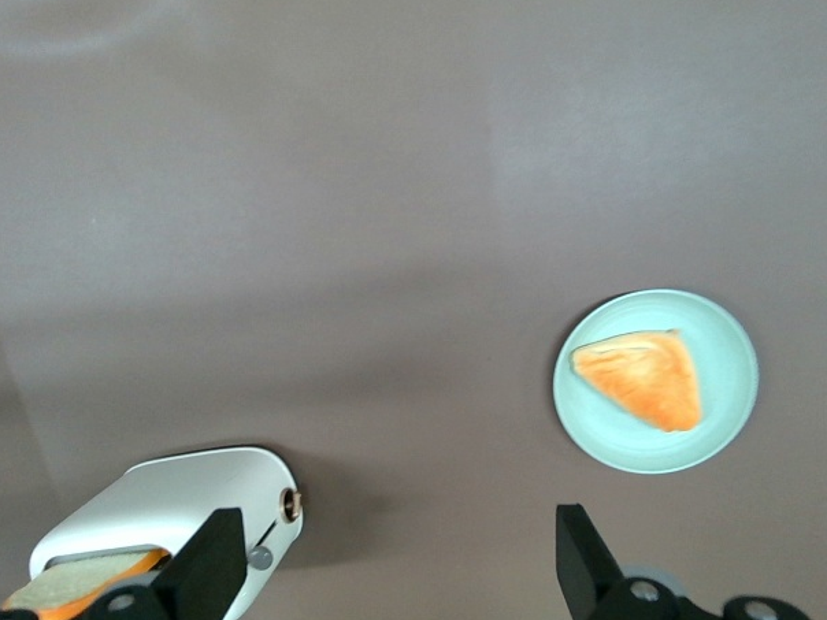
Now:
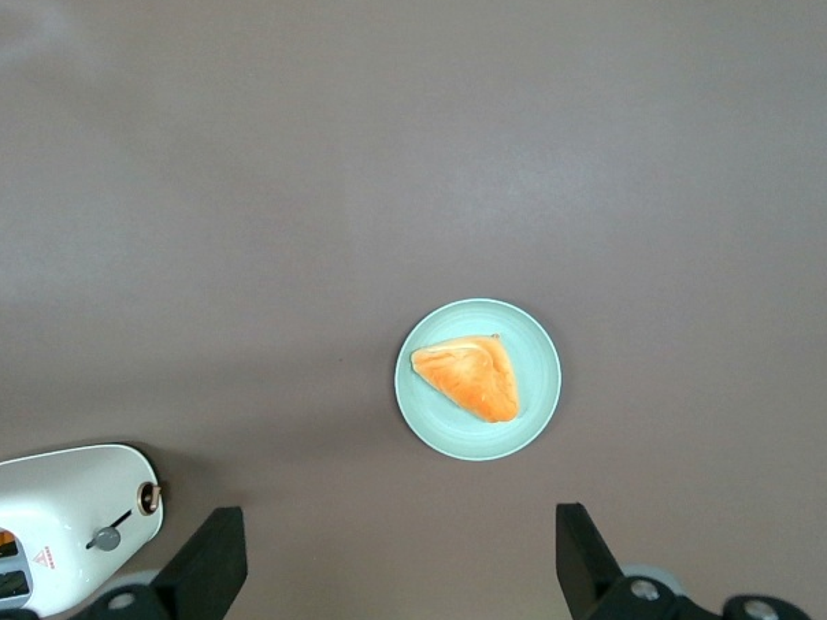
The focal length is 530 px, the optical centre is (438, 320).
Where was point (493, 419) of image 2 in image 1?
[670, 428]
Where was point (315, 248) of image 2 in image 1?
[460, 233]
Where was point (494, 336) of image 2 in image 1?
[672, 331]
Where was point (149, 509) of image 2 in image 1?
[292, 517]
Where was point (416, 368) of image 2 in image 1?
[579, 370]
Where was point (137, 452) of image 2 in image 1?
[273, 455]
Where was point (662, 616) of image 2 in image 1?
on the gripper
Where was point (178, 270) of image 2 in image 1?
[308, 262]
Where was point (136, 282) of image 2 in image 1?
[264, 277]
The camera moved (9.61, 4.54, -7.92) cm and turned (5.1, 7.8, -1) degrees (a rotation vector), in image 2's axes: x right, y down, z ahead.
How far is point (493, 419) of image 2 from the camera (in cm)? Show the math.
In image 1: (670, 428)
Lens distortion: small
With the camera's turn undone = (670, 428) rotated by (-5.1, -7.8, 1) degrees = (590, 475)
Disparity in x = 590 - 493 = 97 px
Pixels from centre = 590 - 438 = 152 px
Depth = (focal length · move right - pixels from centre · move ahead) / disparity = (530 · 9.61 - 152 · (-7.92)) / 97 = (5093.3 - (-1203.84)) / 97 = 6297.14 / 97 = 64.9 cm
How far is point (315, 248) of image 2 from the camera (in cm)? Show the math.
In image 1: (460, 233)
Lens distortion: small
With the camera's turn undone = (460, 233) rotated by (-5.1, -7.8, 1) degrees = (389, 280)
Disparity in x = 389 - 315 = 74 px
Pixels from centre = 389 - 438 = -49 px
Depth = (focal length · move right - pixels from centre · move ahead) / disparity = (530 · 9.61 - (-49) · (-7.92)) / 74 = (5093.3 - 388.08) / 74 = 4705.22 / 74 = 63.6 cm
